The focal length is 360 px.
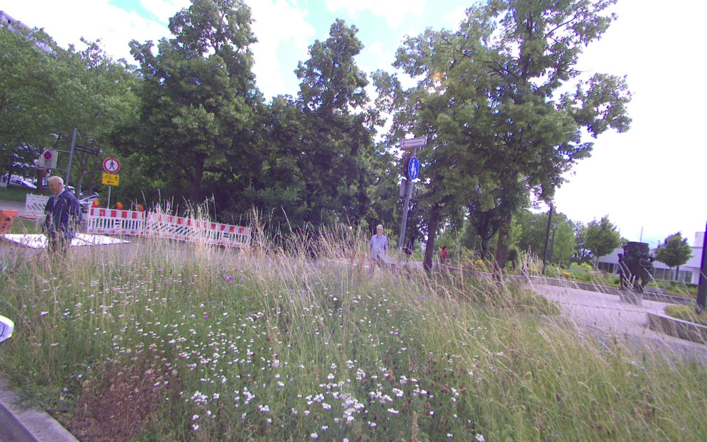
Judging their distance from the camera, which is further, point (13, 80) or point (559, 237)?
point (559, 237)

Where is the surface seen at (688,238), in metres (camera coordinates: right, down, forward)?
(28.51, 0.60, 31.12)

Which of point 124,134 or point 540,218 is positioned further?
point 540,218

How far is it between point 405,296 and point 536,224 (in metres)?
73.7

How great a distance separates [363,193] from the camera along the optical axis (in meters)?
20.4

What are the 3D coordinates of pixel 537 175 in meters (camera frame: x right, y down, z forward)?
(6.55, -1.92, 13.03)

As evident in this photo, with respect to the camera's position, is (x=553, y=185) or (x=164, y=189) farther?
(x=164, y=189)

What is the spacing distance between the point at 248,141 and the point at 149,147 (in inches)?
250

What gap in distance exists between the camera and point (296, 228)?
1680 centimetres

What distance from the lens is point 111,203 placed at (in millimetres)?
18401

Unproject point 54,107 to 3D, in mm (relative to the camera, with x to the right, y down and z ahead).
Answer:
(-23318, -9210, 28178)

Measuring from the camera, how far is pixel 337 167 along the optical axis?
21883 millimetres

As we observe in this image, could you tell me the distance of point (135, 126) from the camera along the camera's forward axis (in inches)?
630

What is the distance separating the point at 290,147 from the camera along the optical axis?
57.3ft

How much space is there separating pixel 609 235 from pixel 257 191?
29332 mm

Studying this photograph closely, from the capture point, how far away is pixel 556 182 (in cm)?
1288

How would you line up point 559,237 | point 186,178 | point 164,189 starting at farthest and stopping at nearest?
1. point 559,237
2. point 186,178
3. point 164,189

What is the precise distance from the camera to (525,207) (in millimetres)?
14089

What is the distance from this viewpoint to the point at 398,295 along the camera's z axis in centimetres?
578

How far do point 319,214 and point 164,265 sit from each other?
44.5 feet

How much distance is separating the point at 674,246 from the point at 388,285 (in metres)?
37.4

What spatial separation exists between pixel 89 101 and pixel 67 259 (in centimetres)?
3054

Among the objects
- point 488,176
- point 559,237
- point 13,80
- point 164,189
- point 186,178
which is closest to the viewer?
point 488,176
